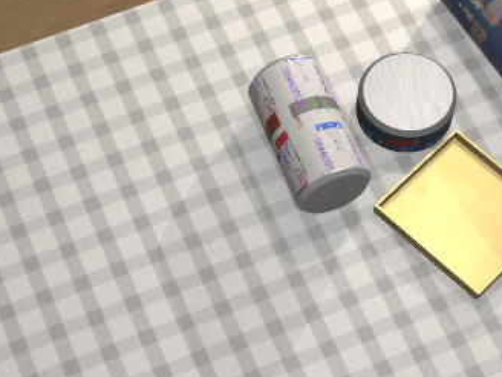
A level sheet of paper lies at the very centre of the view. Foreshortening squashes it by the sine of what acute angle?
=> About 62 deg
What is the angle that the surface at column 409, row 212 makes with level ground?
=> About 0 deg
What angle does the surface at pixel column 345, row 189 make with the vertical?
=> About 0 deg
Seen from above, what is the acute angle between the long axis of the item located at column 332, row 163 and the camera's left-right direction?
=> About 69 deg
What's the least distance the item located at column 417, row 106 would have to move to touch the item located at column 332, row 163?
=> About 2.0cm
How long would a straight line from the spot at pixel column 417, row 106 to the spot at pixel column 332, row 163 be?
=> About 10.9cm
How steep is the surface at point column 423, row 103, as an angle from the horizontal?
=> About 0 deg
